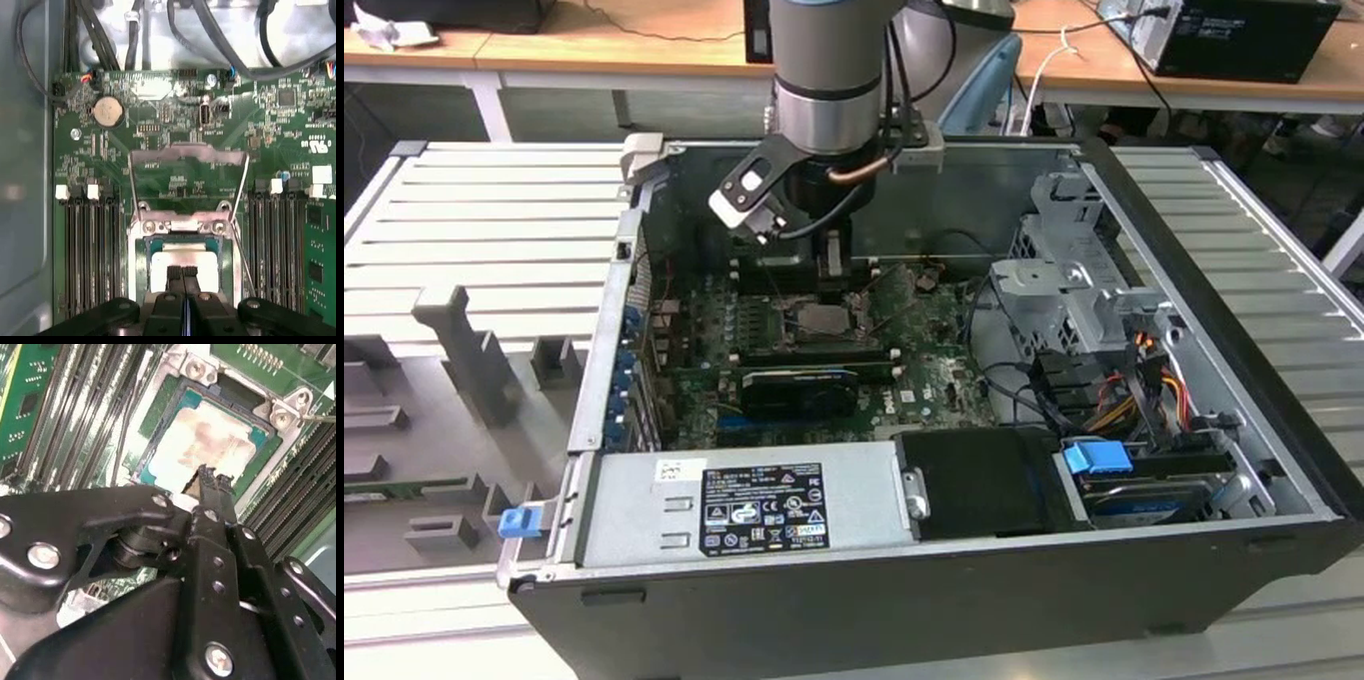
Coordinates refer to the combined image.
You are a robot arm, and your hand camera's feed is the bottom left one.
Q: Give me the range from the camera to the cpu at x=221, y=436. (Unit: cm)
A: Approx. 16.3 cm
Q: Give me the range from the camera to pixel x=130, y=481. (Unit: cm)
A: Approx. 18.1 cm
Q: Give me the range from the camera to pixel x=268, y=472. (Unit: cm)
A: Approx. 18.0 cm
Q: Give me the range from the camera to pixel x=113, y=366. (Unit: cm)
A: Approx. 15.2 cm
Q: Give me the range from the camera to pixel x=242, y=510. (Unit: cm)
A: Approx. 19.3 cm
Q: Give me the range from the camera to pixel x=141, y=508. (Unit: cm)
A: Approx. 10.4 cm
